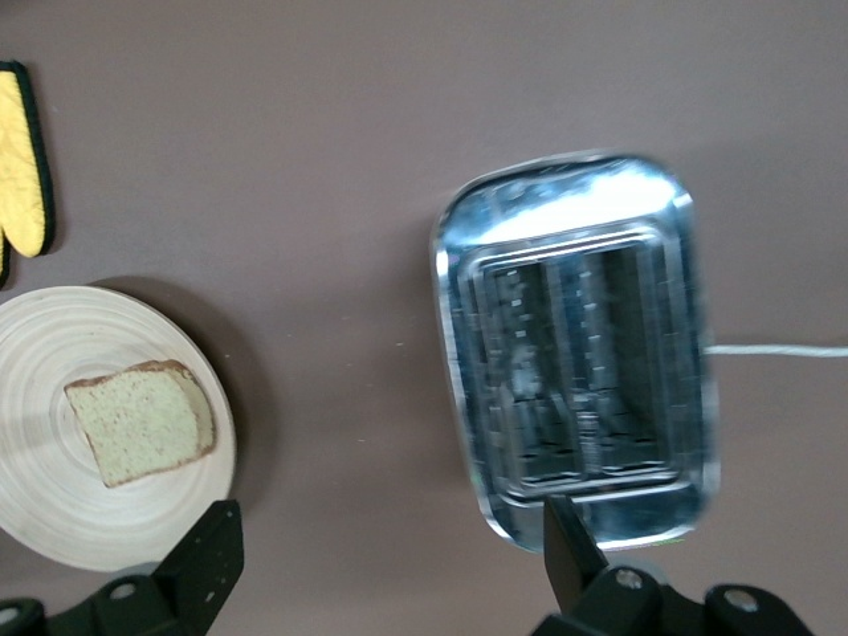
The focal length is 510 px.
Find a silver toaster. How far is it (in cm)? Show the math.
Location: (575, 358)
Edges: (441, 214), (717, 484)
Size in the image = √((717 - 441)² + (484 - 214)²) = 386 px
True size ≈ 24.0 cm
Distance from the camera = focal length · true size / size in the image = 510 · 24.0 / 386 = 31.7 cm
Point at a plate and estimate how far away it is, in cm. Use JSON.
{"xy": [40, 516], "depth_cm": 54.8}
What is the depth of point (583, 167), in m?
0.29
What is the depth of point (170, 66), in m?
0.47
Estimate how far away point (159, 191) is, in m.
0.50
